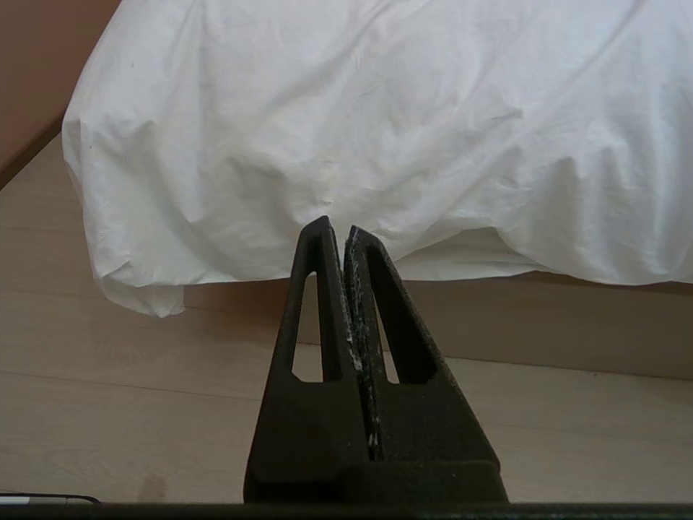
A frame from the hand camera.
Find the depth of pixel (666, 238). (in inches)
21.0 in

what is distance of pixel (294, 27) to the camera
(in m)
0.482 m

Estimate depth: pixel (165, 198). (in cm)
50.0 cm

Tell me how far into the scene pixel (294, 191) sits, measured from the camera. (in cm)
49.7 cm

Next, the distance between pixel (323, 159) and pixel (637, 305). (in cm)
59.1 cm

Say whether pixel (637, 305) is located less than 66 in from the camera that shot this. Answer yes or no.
yes

